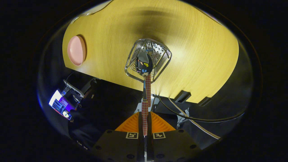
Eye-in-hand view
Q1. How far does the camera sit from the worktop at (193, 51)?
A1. 6.4 in

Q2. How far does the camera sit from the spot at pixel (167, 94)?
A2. 12.8 in

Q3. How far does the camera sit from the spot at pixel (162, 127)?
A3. 3.2 in

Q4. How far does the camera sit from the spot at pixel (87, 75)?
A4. 40.8 in

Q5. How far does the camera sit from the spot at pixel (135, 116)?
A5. 4.6 in

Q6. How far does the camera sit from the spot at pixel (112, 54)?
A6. 9.2 in

